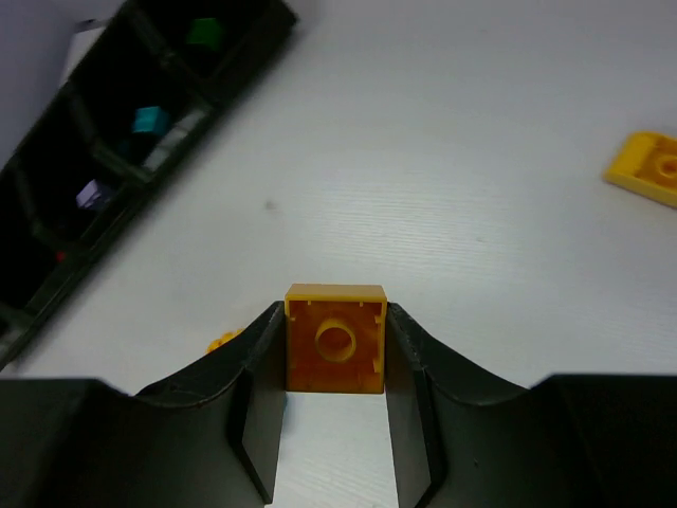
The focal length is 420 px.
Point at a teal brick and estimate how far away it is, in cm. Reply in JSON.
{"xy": [150, 118], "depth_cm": 49.0}
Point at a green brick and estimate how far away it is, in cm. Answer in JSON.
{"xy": [203, 33], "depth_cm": 46.7}
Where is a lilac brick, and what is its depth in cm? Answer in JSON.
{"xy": [93, 194], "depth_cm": 49.8}
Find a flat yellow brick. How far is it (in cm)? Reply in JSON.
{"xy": [645, 167], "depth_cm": 25.2}
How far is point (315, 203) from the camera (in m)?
0.38
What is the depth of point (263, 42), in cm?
41.5
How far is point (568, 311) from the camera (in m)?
0.27
